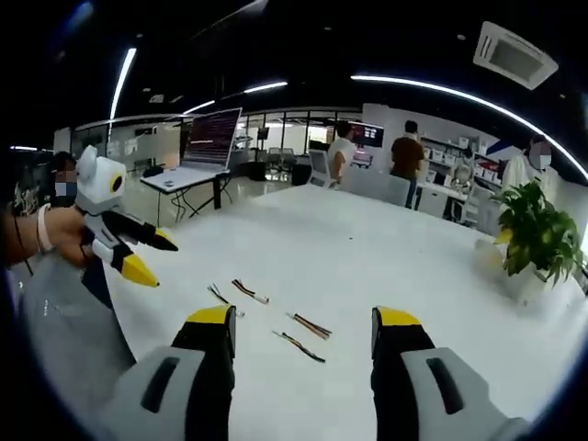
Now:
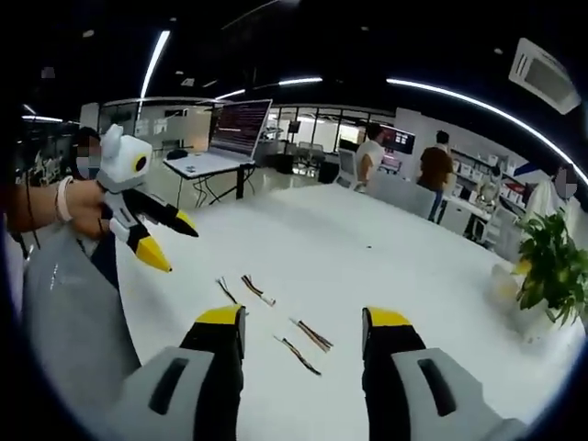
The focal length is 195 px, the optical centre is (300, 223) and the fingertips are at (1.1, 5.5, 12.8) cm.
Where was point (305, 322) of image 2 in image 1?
[301, 315]
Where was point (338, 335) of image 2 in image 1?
[337, 323]
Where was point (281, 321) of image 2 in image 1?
[278, 316]
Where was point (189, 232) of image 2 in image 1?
[169, 248]
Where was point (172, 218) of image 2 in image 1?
[151, 235]
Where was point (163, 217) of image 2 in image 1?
[142, 235]
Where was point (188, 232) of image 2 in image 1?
[169, 248]
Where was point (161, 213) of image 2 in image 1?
[140, 232]
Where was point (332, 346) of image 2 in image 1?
[330, 334]
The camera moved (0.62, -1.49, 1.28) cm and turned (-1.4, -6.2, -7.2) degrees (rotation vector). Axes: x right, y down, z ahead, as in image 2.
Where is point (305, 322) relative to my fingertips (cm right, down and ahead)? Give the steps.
In image 1: (301, 315)
Lens distortion: too large to triangulate
Estimated depth ≈ 29.0 cm
Right of the camera ≈ 0.9 cm
Down from the camera ≈ 16.3 cm
Offset = (right, down, depth) - fingertips = (0.9, 16.3, 29.0) - (1.1, 5.5, 12.8) = (-0.2, 10.8, 16.2) cm
Between the fingers? no
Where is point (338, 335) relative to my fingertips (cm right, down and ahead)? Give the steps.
In image 1: (337, 323)
Lens distortion: too large to triangulate
Estimated depth ≈ 27.2 cm
Right of the camera ≈ 6.1 cm
Down from the camera ≈ 18.1 cm
Offset = (right, down, depth) - fingertips = (6.1, 18.1, 27.2) - (1.1, 5.5, 12.8) = (5.0, 12.6, 14.4) cm
Between the fingers? no
